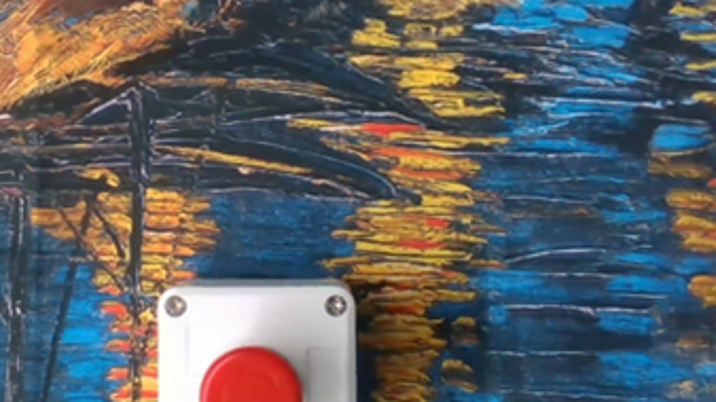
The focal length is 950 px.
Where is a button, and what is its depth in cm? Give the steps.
Location: (248, 388)
Endpoints: (203, 386), (302, 397)
Size in the image = √((302 - 203)² + (397 - 386)²) = 100 px
Actual size ≈ 3.1 cm
Depth = focal length · actual size / size in the image = 950 · 3.1 / 100 = 29.4 cm
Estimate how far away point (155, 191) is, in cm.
38.4
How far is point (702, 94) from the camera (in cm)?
37.3
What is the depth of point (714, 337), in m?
0.370
